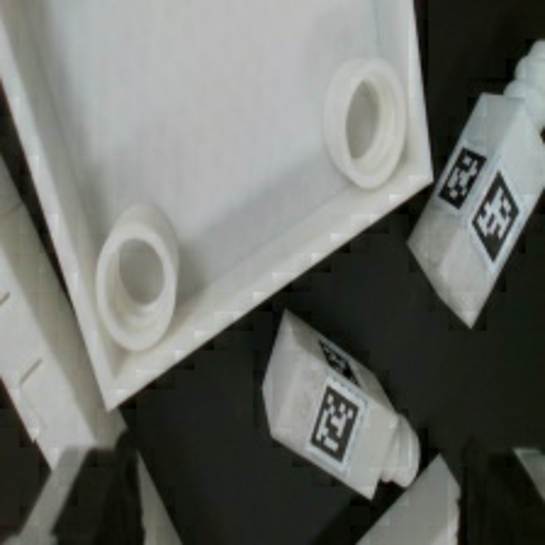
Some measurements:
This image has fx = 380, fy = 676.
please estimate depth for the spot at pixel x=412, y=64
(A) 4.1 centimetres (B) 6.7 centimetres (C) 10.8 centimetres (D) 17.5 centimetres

D

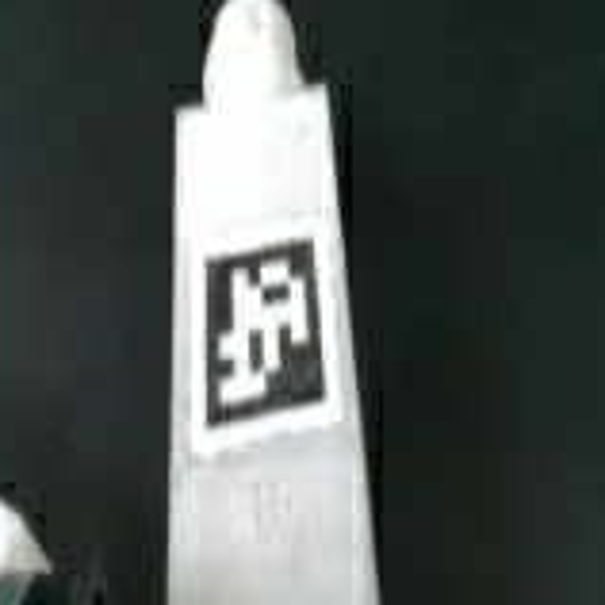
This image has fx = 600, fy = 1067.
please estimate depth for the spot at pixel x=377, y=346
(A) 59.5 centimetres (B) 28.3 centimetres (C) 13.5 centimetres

C

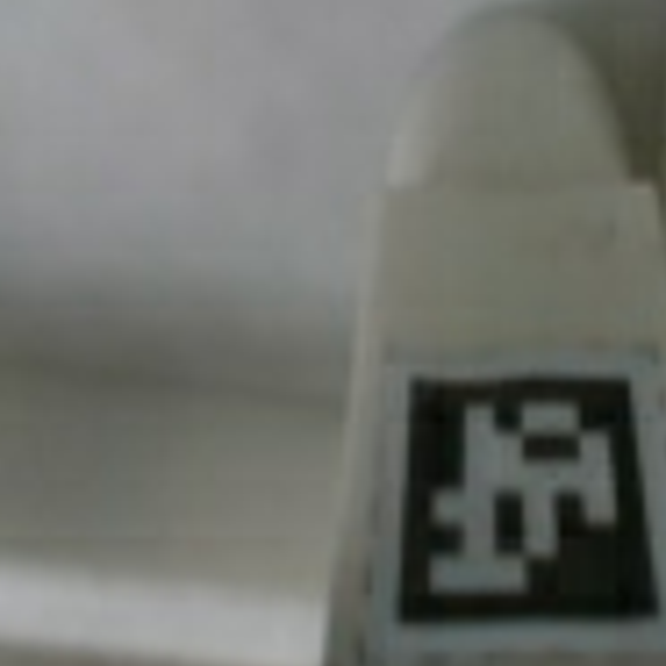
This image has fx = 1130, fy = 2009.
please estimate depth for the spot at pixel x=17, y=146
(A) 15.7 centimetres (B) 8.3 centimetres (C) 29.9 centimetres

A

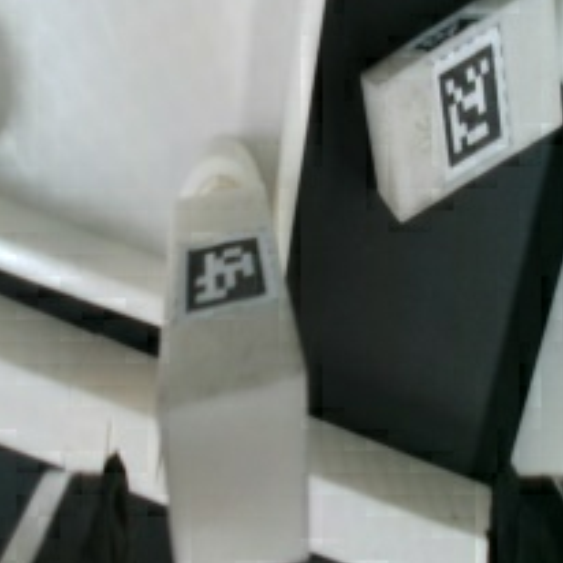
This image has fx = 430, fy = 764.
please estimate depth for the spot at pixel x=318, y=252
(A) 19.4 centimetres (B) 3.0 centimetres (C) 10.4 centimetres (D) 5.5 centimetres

A

